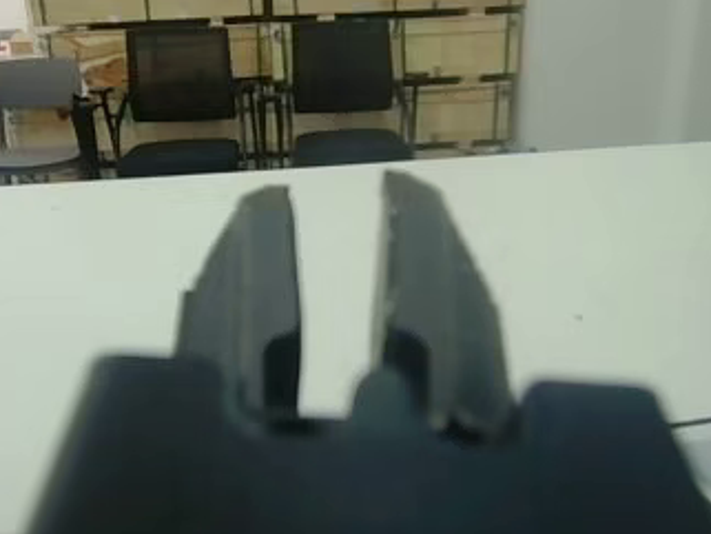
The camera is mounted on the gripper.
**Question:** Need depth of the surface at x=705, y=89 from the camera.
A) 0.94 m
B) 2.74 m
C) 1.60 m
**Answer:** B

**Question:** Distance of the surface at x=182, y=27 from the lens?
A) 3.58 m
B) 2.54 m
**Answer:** B

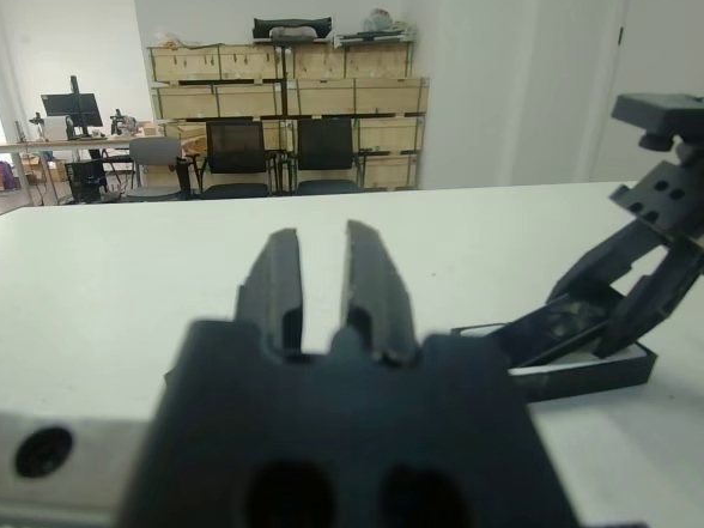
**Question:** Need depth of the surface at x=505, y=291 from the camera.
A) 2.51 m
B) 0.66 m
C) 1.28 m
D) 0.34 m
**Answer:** D

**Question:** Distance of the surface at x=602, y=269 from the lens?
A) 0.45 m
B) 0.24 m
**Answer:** B

